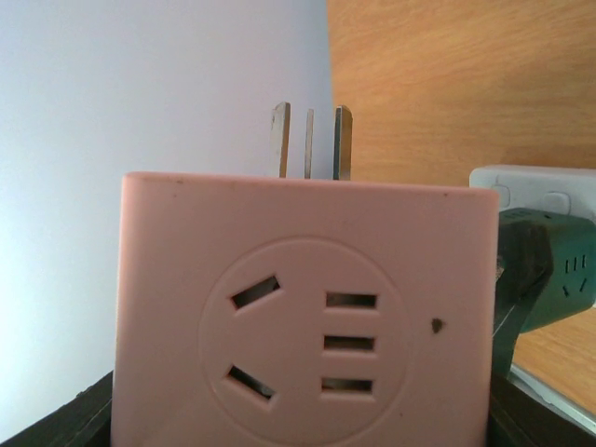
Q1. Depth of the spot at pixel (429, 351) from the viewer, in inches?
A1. The camera is 2.5 in from the spot at pixel (429, 351).

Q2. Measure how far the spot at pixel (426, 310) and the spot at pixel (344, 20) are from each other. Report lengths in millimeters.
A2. They're about 509 mm apart.

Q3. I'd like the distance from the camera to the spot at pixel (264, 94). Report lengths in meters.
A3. Close to 0.589 m.

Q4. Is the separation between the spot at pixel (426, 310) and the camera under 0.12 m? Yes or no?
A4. Yes

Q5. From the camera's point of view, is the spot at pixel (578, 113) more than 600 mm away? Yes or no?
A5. No

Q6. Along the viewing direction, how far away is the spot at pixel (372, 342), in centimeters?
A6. The depth is 6.5 cm.

